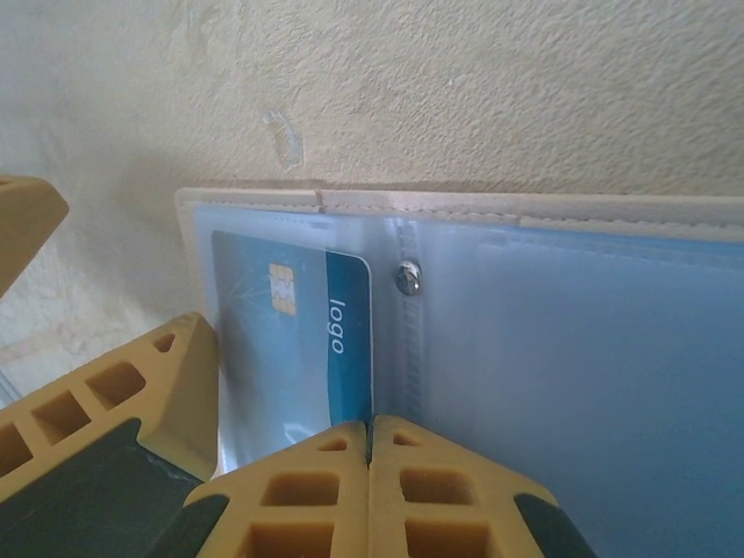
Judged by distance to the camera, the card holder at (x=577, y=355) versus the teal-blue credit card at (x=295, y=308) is closer.
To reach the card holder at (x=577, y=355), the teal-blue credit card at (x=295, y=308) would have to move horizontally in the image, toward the right.
